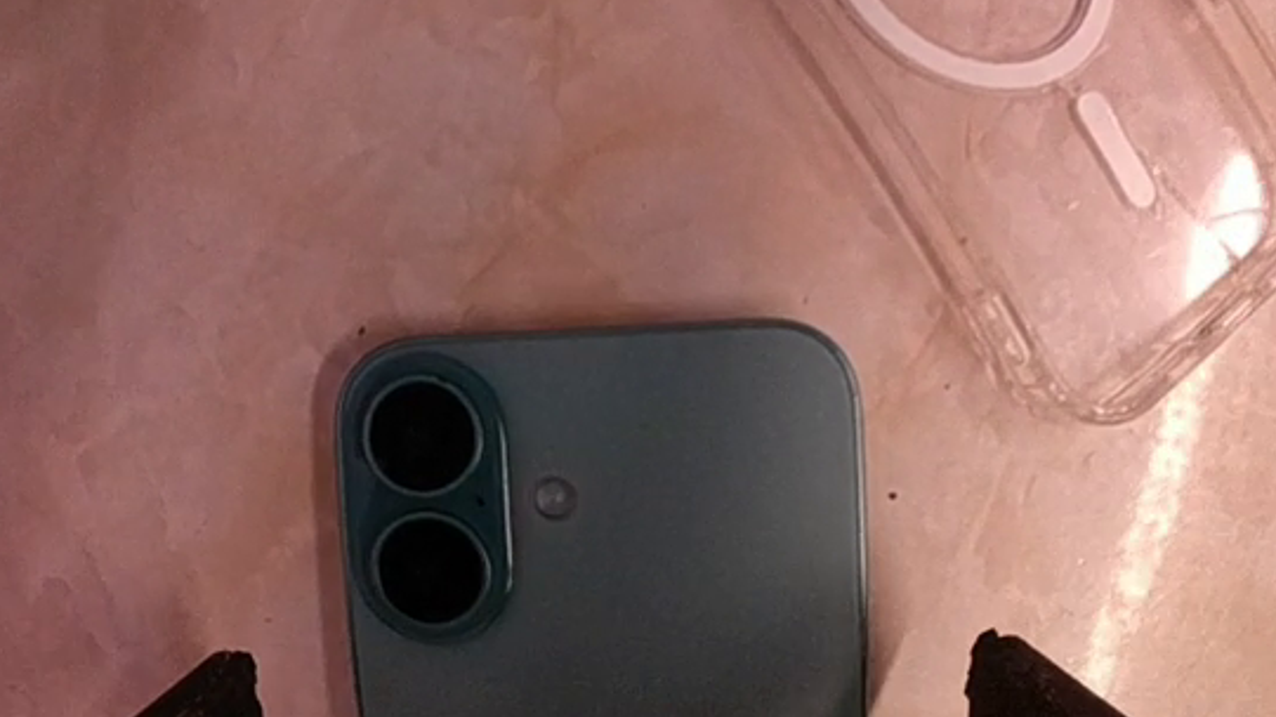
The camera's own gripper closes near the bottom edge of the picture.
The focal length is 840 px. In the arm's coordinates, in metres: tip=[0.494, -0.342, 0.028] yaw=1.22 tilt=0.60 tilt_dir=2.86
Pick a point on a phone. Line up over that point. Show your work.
Phone: at (604, 524)
Going straight down, the gripper lands at: (618, 675)
Error right in the picture ≈ -0.002 m
Error up in the picture ≈ 0.022 m
Picture right, in the arm's axes = (cos(yaw), sin(yaw)) = (cos(1.22), sin(1.22)) = (0.344, 0.939)
Picture up, in the arm's axes = (-sin(yaw), cos(yaw)) = (-0.939, 0.344)
Move = error right × picture right + error up × picture up = -0.002 × (0.344, 0.939) + 0.022 × (-0.939, 0.344) = (-0.021, 0.006) m
Goal = tip + move = (0.494, -0.342) + (-0.021, 0.006) = (0.473, -0.336) m
Distance to move = √((-0.021)² + 0.006²) = 0.022 m
Lined up already (within 0.02 m)? 0.022 ≥ 0.02, so no
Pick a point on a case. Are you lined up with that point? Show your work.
Case: at (1003, 15)
Going straight down, the gripper lands at: (618, 675)
Error right in the picture ≈ 0.065 m
Error up in the picture ≈ 0.097 m
Picture right, in the arm's axes = (cos(yaw), sin(yaw)) = (cos(1.22), sin(1.22)) = (0.344, 0.939)
Picture up, in the arm's axes = (-sin(yaw), cos(yaw)) = (-0.939, 0.344)
Move = error right × picture right + error up × picture up = 0.065 × (0.344, 0.939) + 0.097 × (-0.939, 0.344) = (-0.069, 0.094) m
Goal = tip + move = (0.494, -0.342) + (-0.069, 0.094) = (0.425, -0.248) m
Distance to move = √((-0.069)² + 0.094²) = 0.117 m
Lined up (within 0.02 m)? 0.117 ≥ 0.02, so no
